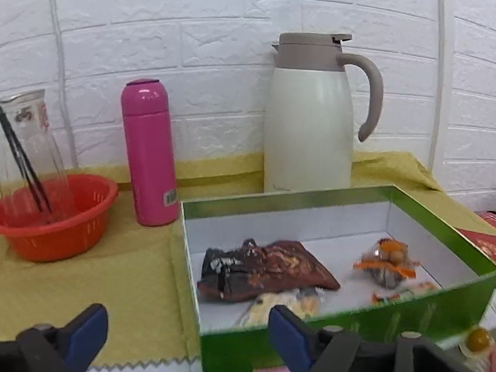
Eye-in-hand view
For a two-finger grasp, how wide is the pink bottle in inches?
Answer:
~2.4 in
Length of the straight line joining the green box at column 338, row 223 and the cream jug at column 308, row 121 in inches?
Answer:
~5.4 in
how big is the pink bottle lengthwise
(Unit: inches)
Answer:
~7.8 in
From this vantage point, how far off is the cream jug in inches?
Answer:
~17.4 in
